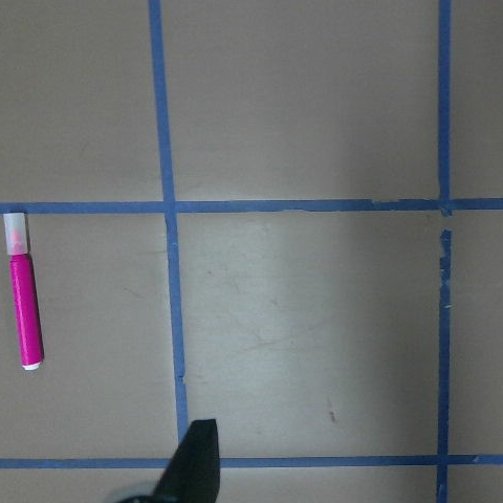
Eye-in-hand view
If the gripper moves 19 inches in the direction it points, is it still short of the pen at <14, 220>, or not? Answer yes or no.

no

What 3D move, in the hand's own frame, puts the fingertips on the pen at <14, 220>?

11.1 inches left; 2.2 inches up; 10.4 inches forward

